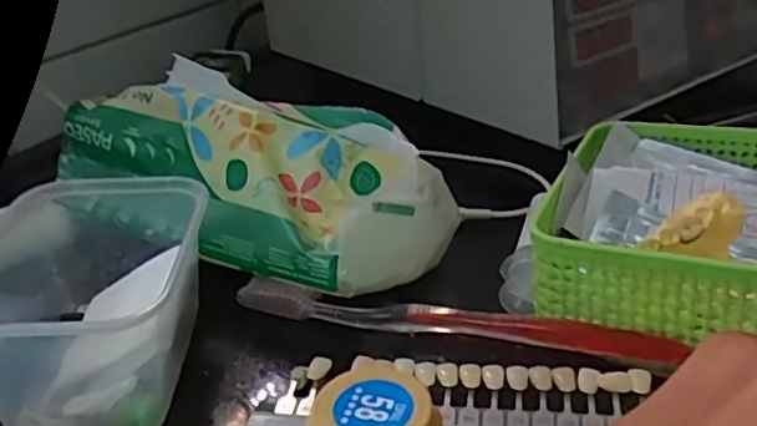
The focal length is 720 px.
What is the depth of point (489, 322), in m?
0.296
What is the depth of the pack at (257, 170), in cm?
36.6
